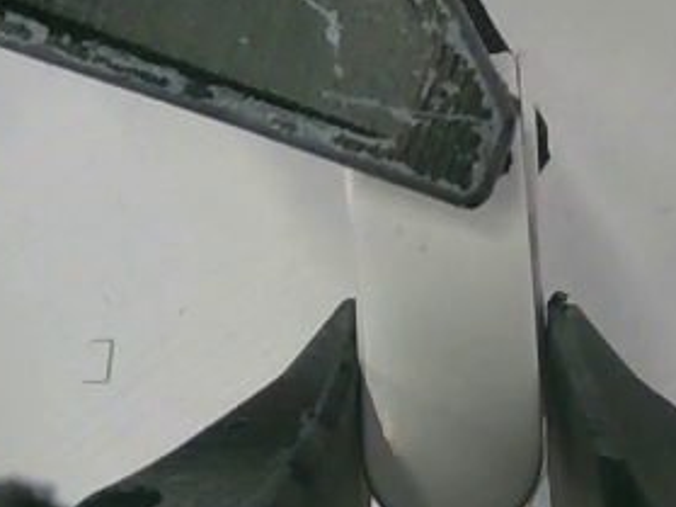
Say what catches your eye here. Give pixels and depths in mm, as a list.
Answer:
- stapler [451,350]: 116 mm
- single loose staple [100,357]: 290 mm

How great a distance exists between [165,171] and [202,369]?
64 mm

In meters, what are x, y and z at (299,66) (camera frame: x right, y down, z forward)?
(-0.004, -0.021, 0.105)

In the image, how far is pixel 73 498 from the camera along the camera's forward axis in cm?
28.1

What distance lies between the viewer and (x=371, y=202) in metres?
0.118

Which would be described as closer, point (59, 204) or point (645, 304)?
point (645, 304)

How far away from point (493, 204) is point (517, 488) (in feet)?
0.119

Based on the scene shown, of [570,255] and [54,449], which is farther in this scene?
[54,449]

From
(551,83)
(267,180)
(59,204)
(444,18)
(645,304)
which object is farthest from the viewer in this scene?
(59,204)

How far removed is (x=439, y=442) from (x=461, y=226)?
0.027 metres

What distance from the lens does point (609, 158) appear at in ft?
0.821

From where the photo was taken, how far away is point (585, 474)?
0.086 metres

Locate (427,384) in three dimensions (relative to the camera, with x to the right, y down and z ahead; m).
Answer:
(0.011, 0.016, 0.117)

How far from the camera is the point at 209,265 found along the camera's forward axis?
0.937 feet

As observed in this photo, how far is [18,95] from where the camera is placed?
32.8cm

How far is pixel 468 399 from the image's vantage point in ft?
0.384

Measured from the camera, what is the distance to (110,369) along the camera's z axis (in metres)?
0.288
